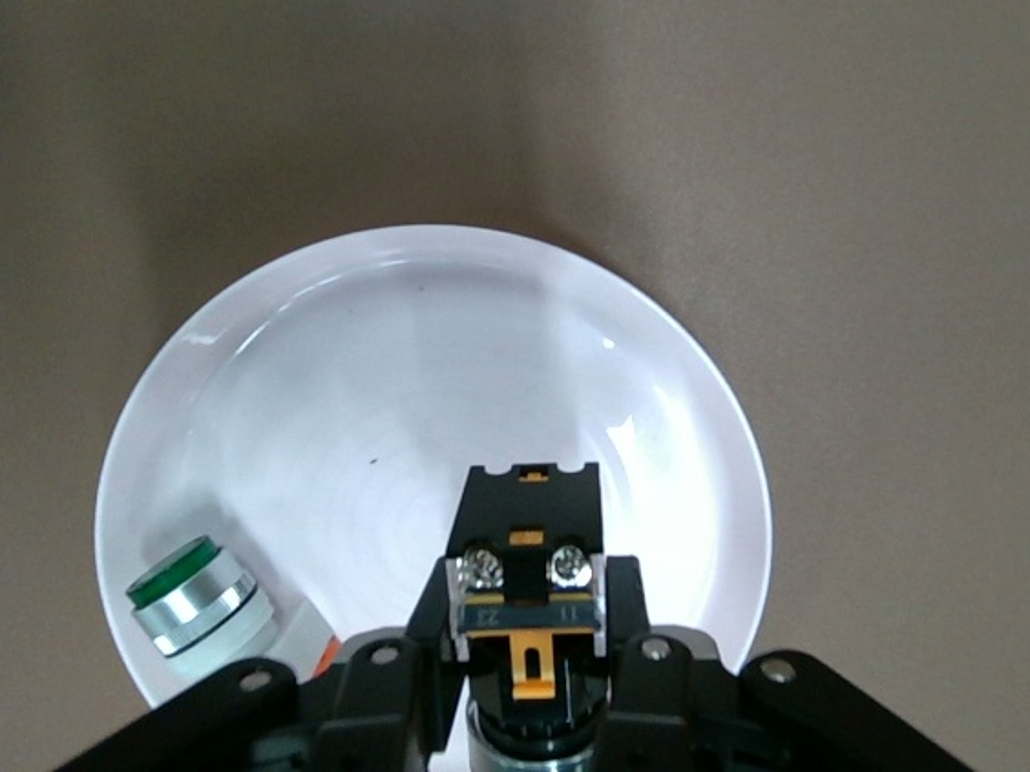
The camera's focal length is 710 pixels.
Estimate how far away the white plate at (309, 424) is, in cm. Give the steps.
Real size ≈ 17.3 cm
Edge pixels: (103, 475), (751, 437)
Apparent size = √((751 − 103)² + (475 − 437)²) = 649 px
Depth = focal length × real size ÷ apparent size = 710 × 17.3 ÷ 649 = 18.9 cm
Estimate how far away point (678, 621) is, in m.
0.216
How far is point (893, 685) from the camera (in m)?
0.232
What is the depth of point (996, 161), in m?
0.204
